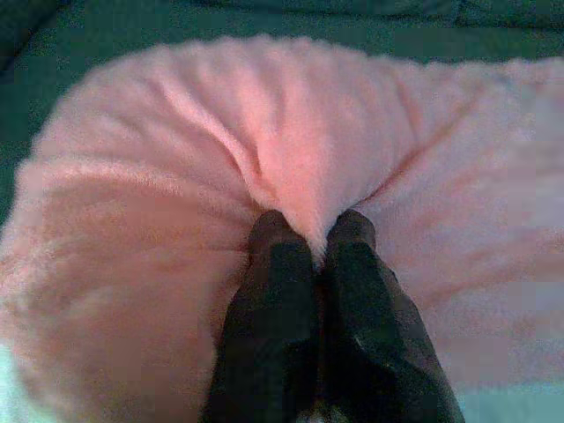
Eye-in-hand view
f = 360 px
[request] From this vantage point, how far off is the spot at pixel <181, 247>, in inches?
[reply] Roughly 3.5 inches from the viewpoint.
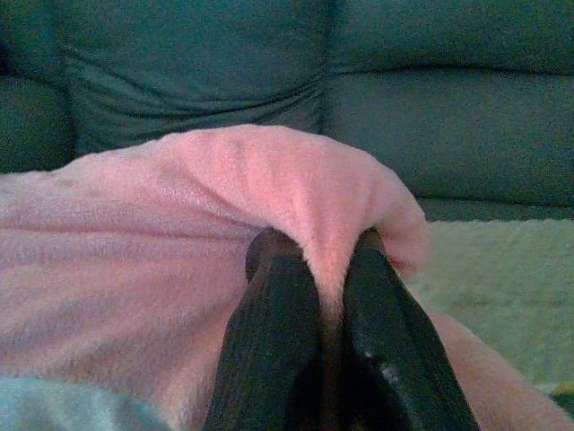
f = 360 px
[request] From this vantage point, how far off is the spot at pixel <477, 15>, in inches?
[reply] Roughly 21.8 inches from the viewpoint.
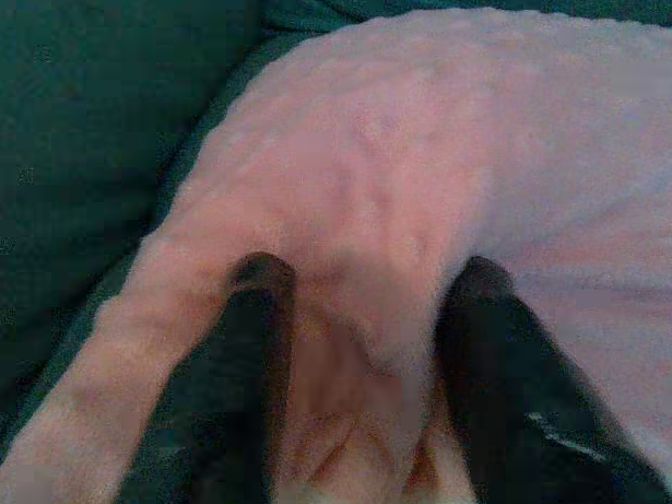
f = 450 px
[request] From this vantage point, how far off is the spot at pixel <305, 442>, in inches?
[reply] Roughly 3.3 inches from the viewpoint.
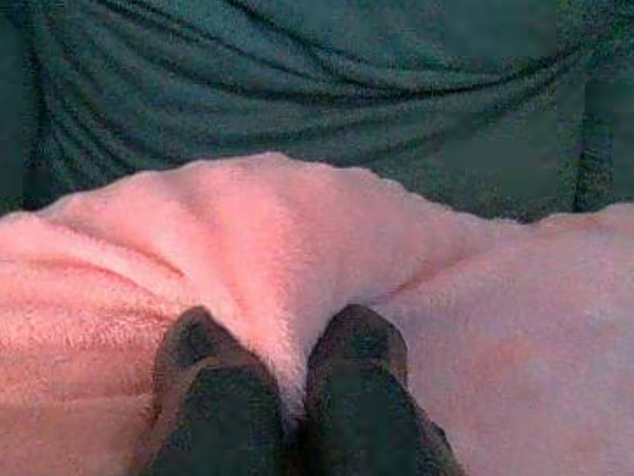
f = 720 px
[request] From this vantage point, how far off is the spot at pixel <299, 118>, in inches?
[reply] Roughly 21.6 inches from the viewpoint.
